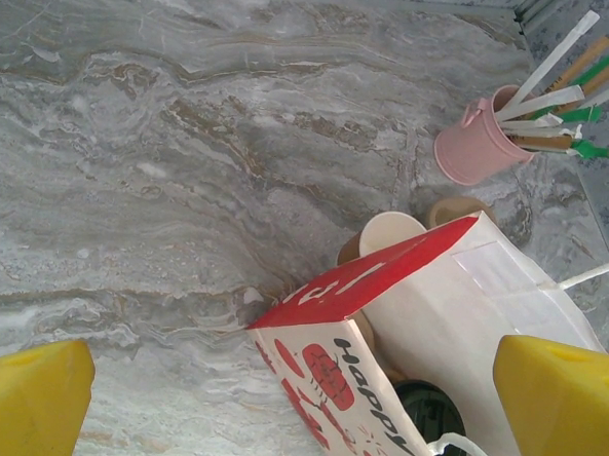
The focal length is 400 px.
> Horizontally in the image, which side of the bag @ column 445, row 303 is the gripper on?
left
> To widen the gripper's gap from the round black lid @ column 431, row 417, is a move to the left or to the right needed?
left
> To get to the bag @ column 445, row 303, does the round black lid @ column 431, row 417 need to travel up or down in the frame?
up
